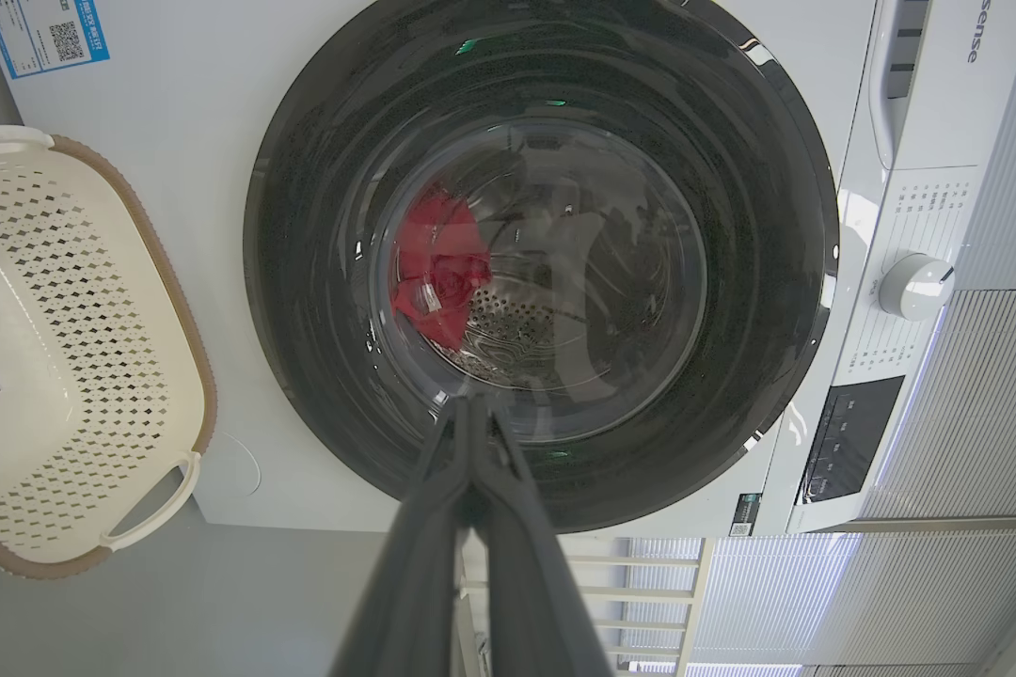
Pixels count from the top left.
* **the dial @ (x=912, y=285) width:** 2.1 inches.
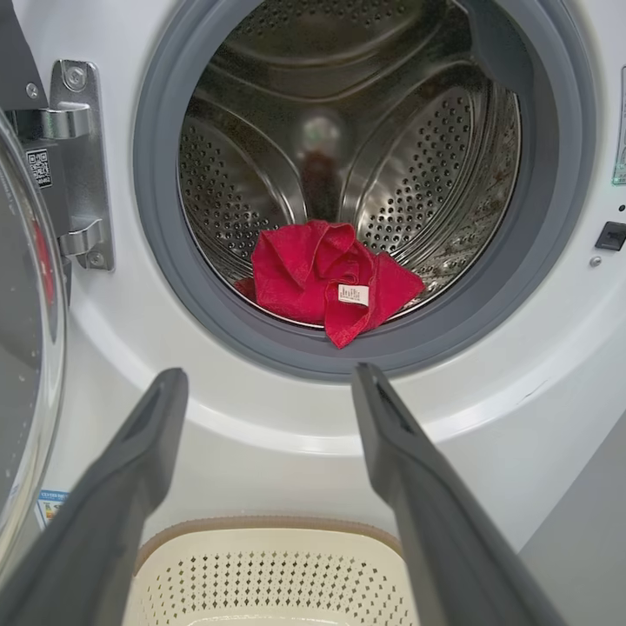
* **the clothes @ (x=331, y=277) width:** 3.8 inches.
